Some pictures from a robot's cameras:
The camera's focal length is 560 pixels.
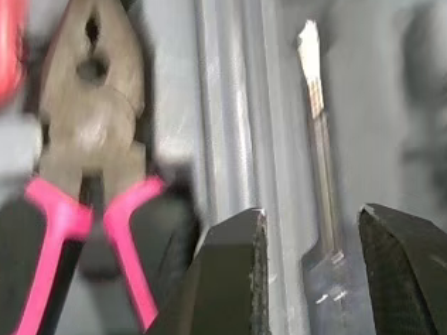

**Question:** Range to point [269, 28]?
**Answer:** about 14.8 cm

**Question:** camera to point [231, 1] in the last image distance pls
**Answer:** about 14.9 cm

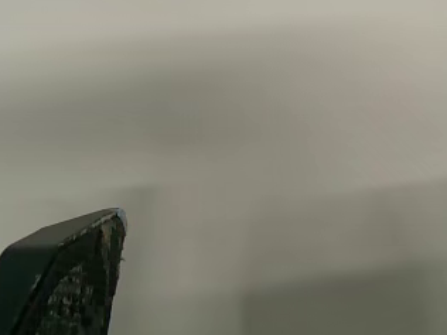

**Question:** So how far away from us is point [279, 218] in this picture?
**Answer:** about 12.7 cm

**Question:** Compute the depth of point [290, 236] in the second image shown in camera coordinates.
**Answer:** about 12.5 cm

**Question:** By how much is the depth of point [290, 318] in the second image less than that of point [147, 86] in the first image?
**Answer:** 2.9 cm

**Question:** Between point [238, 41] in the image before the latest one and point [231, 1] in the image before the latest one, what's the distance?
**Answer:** about 1.2 cm

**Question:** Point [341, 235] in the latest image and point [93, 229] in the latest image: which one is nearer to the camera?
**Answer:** point [93, 229] in the latest image

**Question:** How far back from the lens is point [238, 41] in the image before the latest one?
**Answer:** about 14.6 cm

